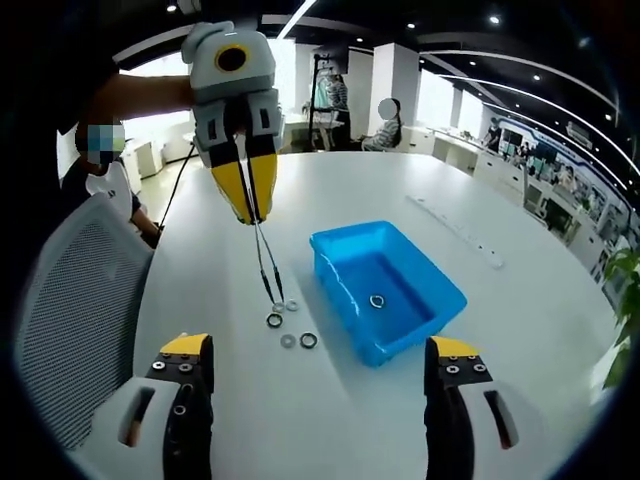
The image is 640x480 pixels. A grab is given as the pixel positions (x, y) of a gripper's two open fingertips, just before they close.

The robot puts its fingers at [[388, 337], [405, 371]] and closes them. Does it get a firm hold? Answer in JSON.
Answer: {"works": true}

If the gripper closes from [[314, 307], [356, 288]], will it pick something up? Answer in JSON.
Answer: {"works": true}

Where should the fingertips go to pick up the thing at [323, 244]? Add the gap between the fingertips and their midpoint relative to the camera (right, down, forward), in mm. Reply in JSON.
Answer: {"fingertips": [[311, 300], [359, 292]], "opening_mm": 54, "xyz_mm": [15, 56, 221]}

